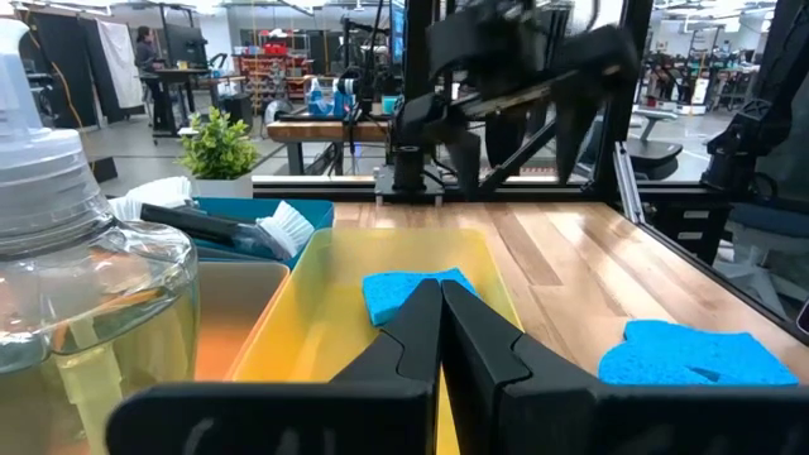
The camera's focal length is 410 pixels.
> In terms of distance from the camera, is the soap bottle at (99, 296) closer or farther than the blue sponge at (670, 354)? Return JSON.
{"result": "closer"}
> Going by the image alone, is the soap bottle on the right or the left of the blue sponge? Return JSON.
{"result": "left"}
